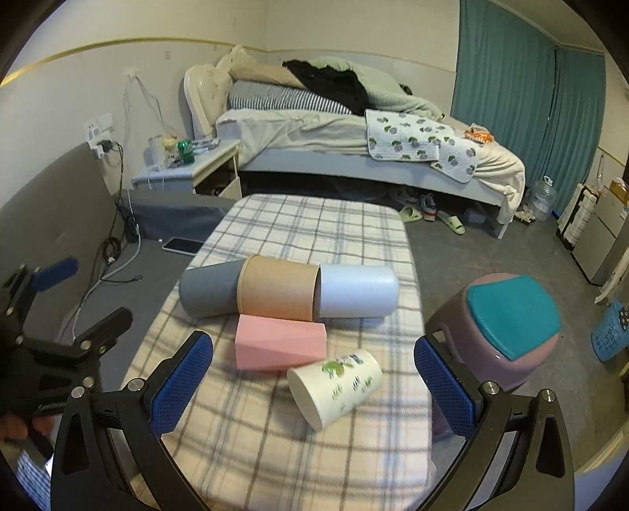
I want the one farther from the camera, the phone at <183, 246> or the nightstand at <190, 169>. Answer: The nightstand.
Determine whether the grey cup at <208, 291> is located at a distance greater than 20 cm from the camera. (yes/no) Answer: Yes.
Depth to the bed at <353, 138>, please. Answer in cm. Answer: Approx. 117 cm.
Tell me how far it is between the grey cup at <208, 291> and the pink angular cup at <279, 346>. Answer in cm. Answer: Approx. 12 cm.
The pink angular cup at <279, 346> closer than the spot at <442, 130>? (yes/no) Answer: Yes.
Please estimate how far the nightstand at <190, 169> lies from the plaid-covered table at <299, 220>. Answer in cm. Answer: Approx. 66 cm.
How far is the bed at <353, 138> to the brown paper cup at <277, 291>? Answer in cm. Answer: Approx. 118 cm.
how far away is the spot at <413, 427> from the camera in this shot
Answer in cm. Answer: Approx. 21 cm.
